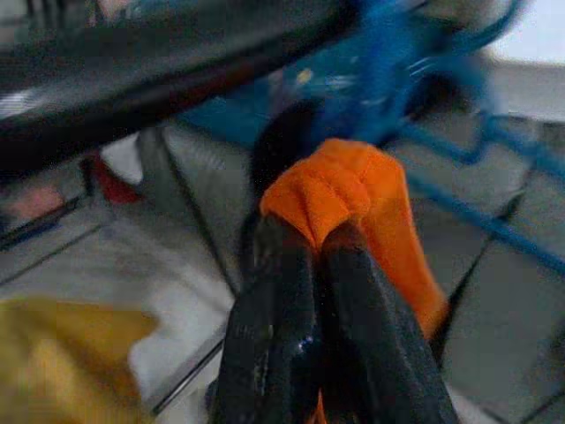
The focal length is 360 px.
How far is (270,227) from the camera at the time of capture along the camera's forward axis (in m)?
0.080

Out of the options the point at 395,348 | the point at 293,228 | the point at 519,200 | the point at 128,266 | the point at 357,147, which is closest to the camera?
the point at 395,348

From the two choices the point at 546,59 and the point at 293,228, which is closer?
the point at 293,228

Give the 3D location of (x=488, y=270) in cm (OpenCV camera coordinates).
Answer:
(29.9, 9.0, 52.3)

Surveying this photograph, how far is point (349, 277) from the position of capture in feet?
0.214

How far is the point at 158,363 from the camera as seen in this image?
2.356ft

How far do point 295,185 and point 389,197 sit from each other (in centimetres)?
2.7

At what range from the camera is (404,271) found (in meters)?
0.101

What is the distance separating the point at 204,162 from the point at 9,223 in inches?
23.88

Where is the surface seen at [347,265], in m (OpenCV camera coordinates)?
(0.012, 0.010, 0.067)

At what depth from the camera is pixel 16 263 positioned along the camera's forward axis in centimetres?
87.1

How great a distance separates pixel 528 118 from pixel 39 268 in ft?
3.522

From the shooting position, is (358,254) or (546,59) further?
(546,59)

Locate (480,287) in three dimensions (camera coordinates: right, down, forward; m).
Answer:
(0.301, 0.121, 0.549)

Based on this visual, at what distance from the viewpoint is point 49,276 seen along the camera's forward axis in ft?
2.766

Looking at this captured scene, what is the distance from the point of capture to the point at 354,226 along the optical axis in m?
0.081

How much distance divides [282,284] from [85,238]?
39.86 inches

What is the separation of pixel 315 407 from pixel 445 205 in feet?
1.588

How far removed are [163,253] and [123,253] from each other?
3.99 inches

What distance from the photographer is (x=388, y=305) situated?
6.2 cm

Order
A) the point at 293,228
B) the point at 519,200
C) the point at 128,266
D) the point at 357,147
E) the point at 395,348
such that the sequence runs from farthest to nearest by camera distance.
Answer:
1. the point at 128,266
2. the point at 519,200
3. the point at 357,147
4. the point at 293,228
5. the point at 395,348

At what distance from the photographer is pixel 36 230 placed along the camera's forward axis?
36.76 inches

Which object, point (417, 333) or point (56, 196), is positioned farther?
point (56, 196)
